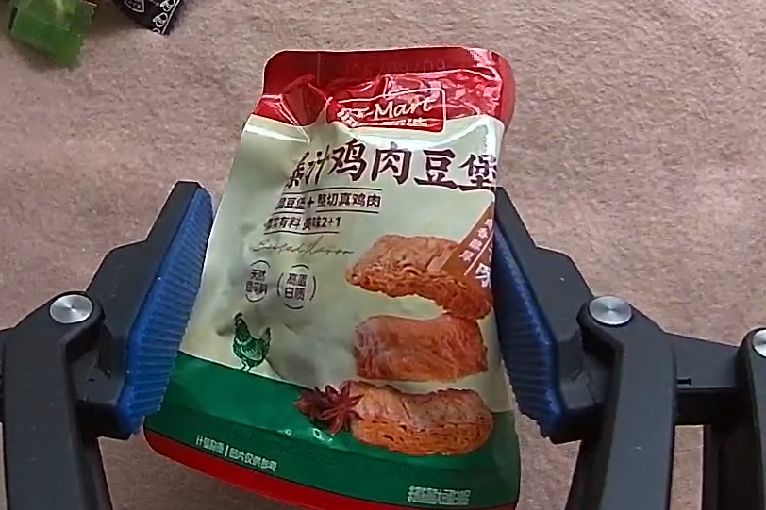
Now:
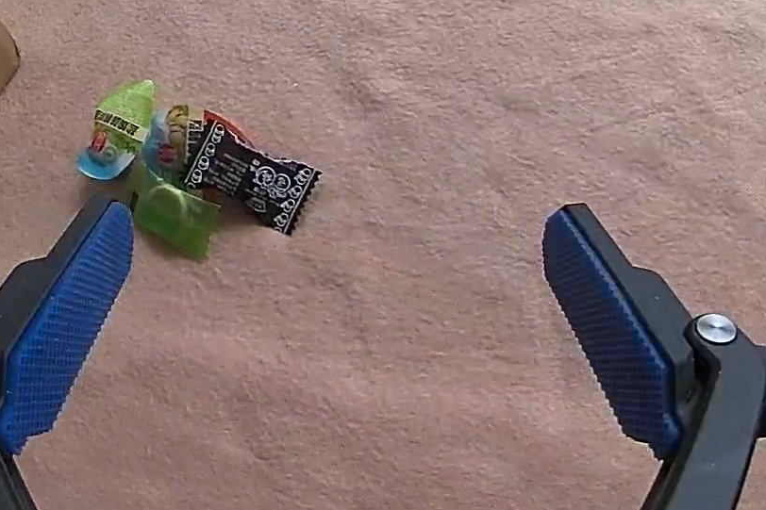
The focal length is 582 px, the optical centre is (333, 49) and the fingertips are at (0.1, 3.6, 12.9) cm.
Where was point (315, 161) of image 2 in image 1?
out of view
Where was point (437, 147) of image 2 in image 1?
out of view
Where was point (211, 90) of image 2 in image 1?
out of view
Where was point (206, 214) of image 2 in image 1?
[80, 14]
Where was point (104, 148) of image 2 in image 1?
out of view
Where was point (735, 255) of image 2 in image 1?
[670, 61]
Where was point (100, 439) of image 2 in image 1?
out of view
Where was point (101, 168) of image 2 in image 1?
out of view
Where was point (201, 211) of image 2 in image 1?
[75, 12]
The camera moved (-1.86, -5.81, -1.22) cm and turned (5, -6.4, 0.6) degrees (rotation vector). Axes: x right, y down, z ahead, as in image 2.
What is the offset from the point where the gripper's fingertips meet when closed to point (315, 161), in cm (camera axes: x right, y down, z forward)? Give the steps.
Match in image 1: out of view, so can't triangulate
Depth by eye ≈ 23.0 cm
Right of the camera = (x - centre x) · depth / focal length = (315 - 333) · 23.0 / 582 = -0.7 cm
Down from the camera = (y - centre y) · depth / focal length = (161 - 49) · 23.0 / 582 = 4.4 cm
From the fingertips = (right, down, depth) - fingertips = (-0.7, 4.4, 23.0) - (0.1, 3.6, 12.9) = (-0.8, 0.8, 10.1) cm
Between the fingers? no
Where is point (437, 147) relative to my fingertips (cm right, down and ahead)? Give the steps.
Match in image 1: out of view, so can't triangulate
Depth by eye ≈ 22.2 cm
Right of the camera = (x - centre x) · depth / focal length = (437 - 333) · 22.2 / 582 = 4.0 cm
Down from the camera = (y - centre y) · depth / focal length = (147 - 49) · 22.2 / 582 = 3.7 cm
From the fingertips = (right, down, depth) - fingertips = (4.0, 3.7, 22.2) - (0.1, 3.6, 12.9) = (3.9, 0.1, 9.3) cm
Between the fingers? no
